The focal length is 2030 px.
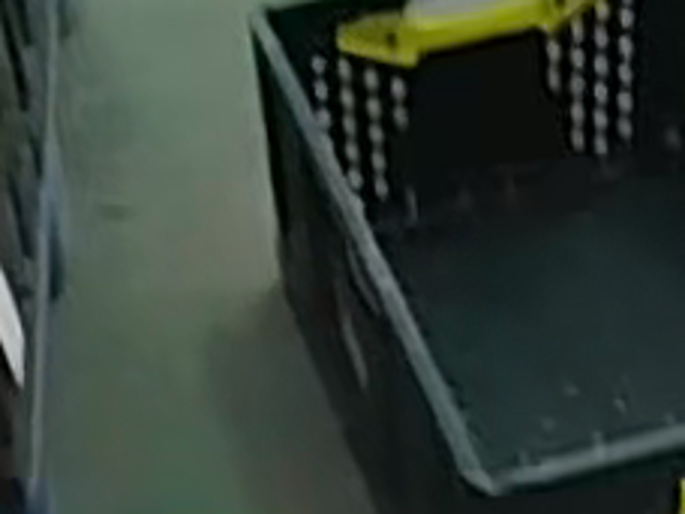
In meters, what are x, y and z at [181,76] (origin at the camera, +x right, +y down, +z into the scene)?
(-0.167, -0.187, 2.107)

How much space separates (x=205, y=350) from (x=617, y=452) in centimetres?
61.3

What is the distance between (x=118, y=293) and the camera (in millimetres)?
1867

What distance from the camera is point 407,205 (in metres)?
1.841

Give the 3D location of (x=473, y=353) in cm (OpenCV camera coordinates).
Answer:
(10.4, 7.7, 163.0)

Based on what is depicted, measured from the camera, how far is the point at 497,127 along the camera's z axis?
1.839 metres

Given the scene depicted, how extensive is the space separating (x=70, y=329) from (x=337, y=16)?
1.256 ft

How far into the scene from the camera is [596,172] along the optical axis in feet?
6.177

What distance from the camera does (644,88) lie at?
1.846 meters

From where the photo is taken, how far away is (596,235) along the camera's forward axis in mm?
1892

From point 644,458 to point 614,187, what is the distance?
0.635 metres

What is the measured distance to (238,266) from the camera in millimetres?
1871

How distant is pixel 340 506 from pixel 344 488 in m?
0.019

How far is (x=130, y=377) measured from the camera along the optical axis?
179.0 centimetres

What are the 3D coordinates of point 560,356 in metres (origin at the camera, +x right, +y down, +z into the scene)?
(0.175, 0.080, 1.651)

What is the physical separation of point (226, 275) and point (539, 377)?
14.42 inches

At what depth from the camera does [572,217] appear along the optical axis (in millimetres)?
1895
